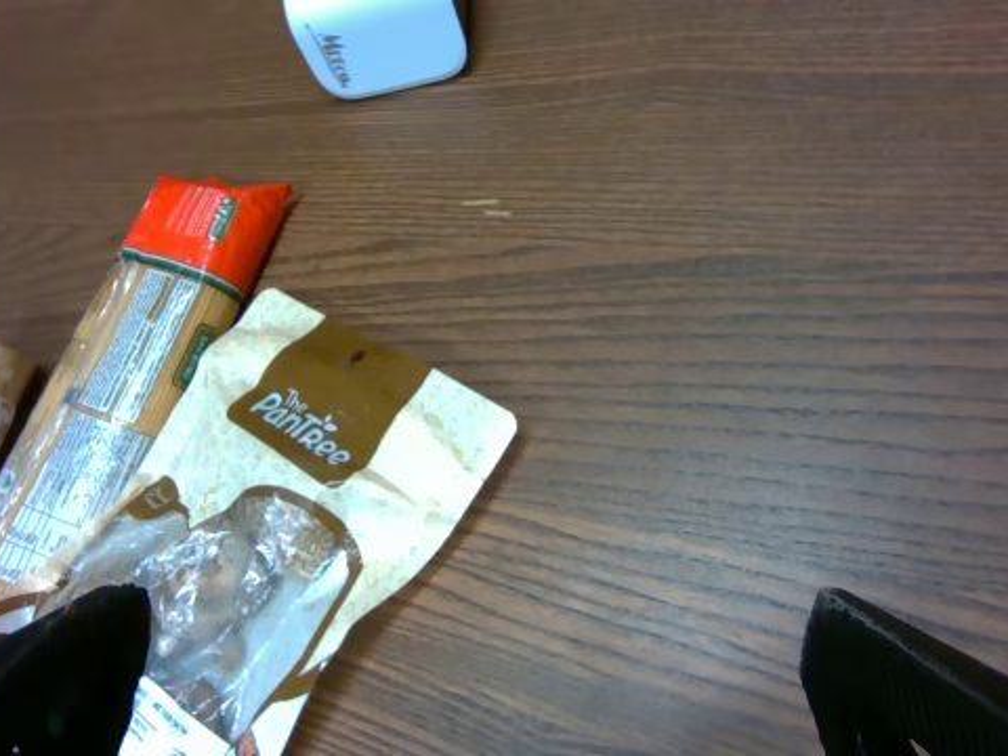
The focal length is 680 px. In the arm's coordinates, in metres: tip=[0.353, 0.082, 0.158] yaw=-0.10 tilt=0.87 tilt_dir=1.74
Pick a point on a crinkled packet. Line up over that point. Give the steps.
Crinkled packet: at (311, 475)
Where the gripper would land: (610, 648)
Offset right in the image ≈ -0.114 m
Offset up in the image ≈ 0.065 m
Image right, in the arm's axes = (cos(yaw), sin(yaw)) = (cos(-0.10), sin(-0.10)) = (0.995, -0.100)
Image up, in the arm's axes = (-sin(yaw), cos(yaw)) = (0.100, 0.995)
Move = offset right × image right + offset up × image up = -0.114 × (0.995, -0.100) + 0.065 × (0.100, 0.995) = (-0.107, 0.076) m
Target = tip + move = (0.353, 0.082) + (-0.107, 0.076) = (0.246, 0.158) m
Distance to move = √((-0.107)² + 0.076²) = 0.131 m
Lined up before the move (within 0.02 m)? 0.131 ≥ 0.02, so no
